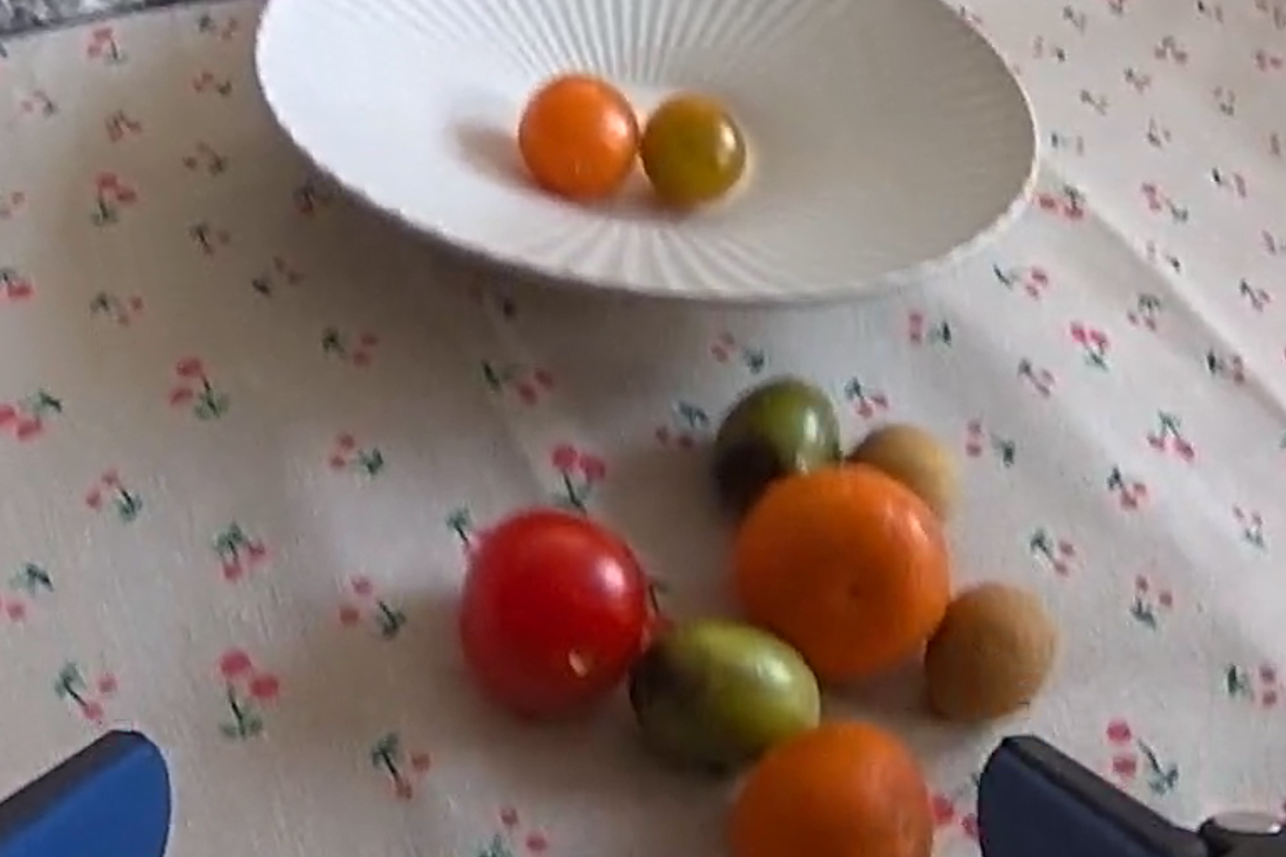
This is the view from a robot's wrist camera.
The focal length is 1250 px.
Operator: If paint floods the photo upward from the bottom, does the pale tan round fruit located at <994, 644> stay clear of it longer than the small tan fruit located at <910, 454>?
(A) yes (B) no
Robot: B
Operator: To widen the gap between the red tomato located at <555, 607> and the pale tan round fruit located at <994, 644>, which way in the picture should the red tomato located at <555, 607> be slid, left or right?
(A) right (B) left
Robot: B
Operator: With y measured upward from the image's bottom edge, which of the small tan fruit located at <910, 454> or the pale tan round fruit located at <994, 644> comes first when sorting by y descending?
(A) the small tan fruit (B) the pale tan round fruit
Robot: A
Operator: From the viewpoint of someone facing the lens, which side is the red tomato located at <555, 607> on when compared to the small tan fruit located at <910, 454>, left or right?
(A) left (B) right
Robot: B
